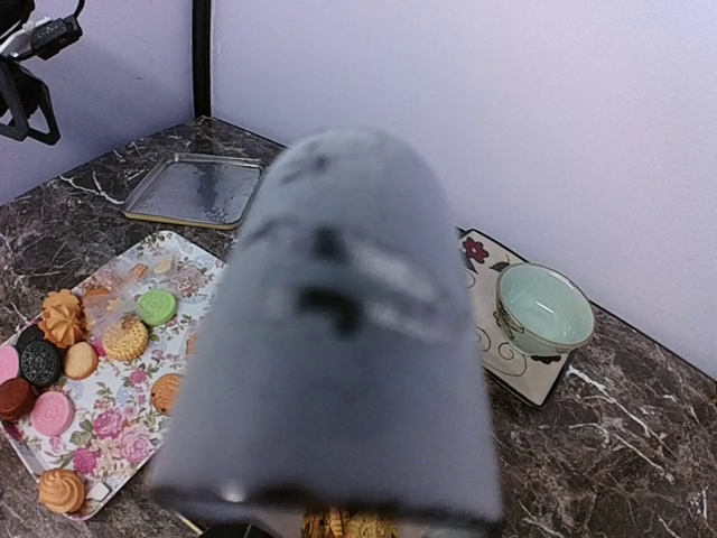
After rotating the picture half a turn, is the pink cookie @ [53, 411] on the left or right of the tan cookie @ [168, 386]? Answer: Right.
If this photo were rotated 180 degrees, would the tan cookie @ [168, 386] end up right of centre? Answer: Yes.
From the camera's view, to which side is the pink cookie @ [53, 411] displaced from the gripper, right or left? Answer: Left.
